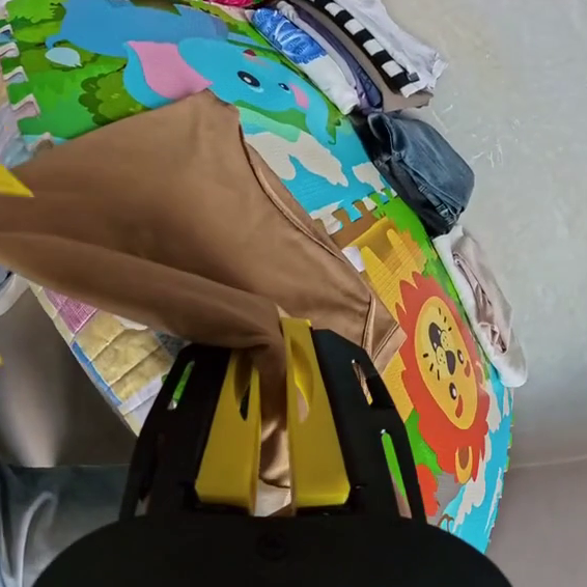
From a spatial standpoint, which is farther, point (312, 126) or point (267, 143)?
point (312, 126)

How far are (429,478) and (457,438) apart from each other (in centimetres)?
16.4

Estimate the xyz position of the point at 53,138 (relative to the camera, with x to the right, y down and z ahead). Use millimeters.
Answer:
(-301, -209, 267)

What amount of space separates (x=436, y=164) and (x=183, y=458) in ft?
3.37

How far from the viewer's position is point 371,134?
0.81 m

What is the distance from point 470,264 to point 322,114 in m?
0.66

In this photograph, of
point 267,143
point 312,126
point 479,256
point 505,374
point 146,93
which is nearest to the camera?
point 146,93

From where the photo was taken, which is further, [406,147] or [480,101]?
[480,101]

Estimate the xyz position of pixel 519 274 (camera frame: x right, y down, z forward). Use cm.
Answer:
(103.7, -11.2, 111.7)

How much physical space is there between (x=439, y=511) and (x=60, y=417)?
1.09 m

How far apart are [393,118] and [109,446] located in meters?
1.39

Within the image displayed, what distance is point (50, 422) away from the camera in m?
0.67

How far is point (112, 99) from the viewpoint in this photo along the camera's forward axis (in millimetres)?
340

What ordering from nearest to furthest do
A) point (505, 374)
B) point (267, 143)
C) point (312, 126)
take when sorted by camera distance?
point (267, 143) < point (312, 126) < point (505, 374)

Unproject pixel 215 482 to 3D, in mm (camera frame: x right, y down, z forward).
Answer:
(-18, 43, 56)

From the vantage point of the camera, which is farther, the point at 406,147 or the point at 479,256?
the point at 479,256

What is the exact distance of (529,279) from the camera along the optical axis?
1095 mm

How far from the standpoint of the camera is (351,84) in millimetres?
797

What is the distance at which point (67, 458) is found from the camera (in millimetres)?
660

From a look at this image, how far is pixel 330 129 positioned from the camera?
73.9cm

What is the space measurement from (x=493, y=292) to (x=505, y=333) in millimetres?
154

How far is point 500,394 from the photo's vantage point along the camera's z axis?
2.768 ft

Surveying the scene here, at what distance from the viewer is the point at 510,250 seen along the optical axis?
1100mm
